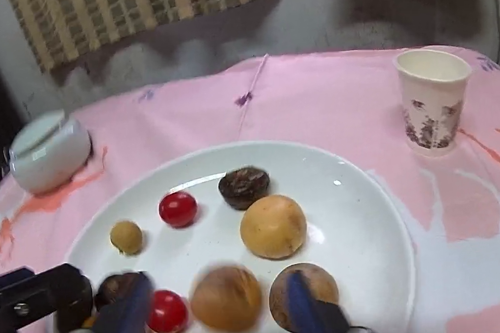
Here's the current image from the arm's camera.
[request] If a crop box centered on the tomato at pixel column 177, row 207 were slid until it was centered on the tan round fruit at pixel column 274, row 223, would it slide left or right?
[reply] Right.
[request] If the wrist camera rolled 180 degrees about its lens axis, on which side of the tan round fruit at pixel column 274, row 223 would the tomato at pixel column 177, row 207 appear, right or left?
[reply] Right.
